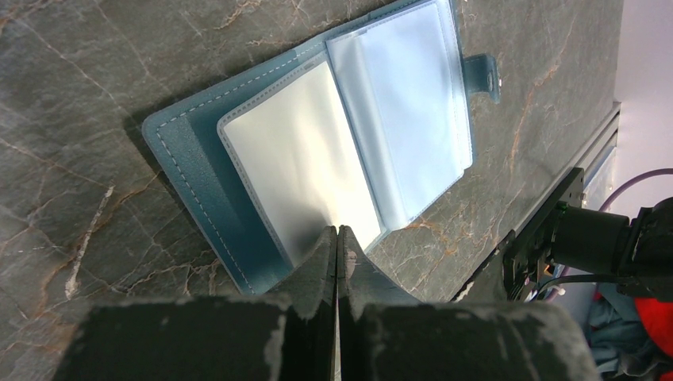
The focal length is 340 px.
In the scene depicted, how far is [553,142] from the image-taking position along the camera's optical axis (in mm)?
347

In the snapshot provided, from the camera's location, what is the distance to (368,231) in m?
0.169

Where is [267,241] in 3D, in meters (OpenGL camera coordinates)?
(-0.029, -0.019, -0.132)

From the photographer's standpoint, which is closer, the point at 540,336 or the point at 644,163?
the point at 540,336

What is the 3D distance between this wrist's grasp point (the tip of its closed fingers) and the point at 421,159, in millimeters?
62

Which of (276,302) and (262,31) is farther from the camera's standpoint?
(262,31)

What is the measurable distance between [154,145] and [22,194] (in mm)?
33

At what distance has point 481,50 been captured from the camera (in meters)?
0.220

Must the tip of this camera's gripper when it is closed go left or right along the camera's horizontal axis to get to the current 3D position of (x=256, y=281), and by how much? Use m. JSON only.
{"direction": "left", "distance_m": 0.031}

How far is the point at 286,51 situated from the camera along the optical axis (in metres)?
0.126

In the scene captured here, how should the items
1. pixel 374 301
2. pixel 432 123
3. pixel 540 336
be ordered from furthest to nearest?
pixel 432 123
pixel 374 301
pixel 540 336

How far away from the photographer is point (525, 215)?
330 mm

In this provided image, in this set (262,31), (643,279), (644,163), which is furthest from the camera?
(644,163)

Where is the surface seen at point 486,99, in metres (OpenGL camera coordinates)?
(0.100, 0.064, -0.237)

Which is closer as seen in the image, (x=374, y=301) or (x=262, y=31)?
(x=374, y=301)

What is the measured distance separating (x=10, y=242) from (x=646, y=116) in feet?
2.290

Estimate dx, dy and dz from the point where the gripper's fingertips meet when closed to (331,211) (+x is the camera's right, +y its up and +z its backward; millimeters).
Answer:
(-3, 10, 0)

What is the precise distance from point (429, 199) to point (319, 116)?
3.25 inches

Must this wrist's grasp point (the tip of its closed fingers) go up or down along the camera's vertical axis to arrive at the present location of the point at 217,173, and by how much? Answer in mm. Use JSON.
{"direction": "up", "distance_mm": 25}

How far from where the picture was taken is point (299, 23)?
0.129m

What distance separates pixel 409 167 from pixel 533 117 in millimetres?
192

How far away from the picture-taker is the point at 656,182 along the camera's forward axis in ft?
1.749

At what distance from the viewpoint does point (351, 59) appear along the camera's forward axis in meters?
0.137

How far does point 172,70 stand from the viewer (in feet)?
0.338

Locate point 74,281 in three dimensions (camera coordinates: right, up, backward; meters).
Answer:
(-0.075, -0.025, -0.096)

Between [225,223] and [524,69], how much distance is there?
262mm

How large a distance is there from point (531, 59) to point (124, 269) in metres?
0.309
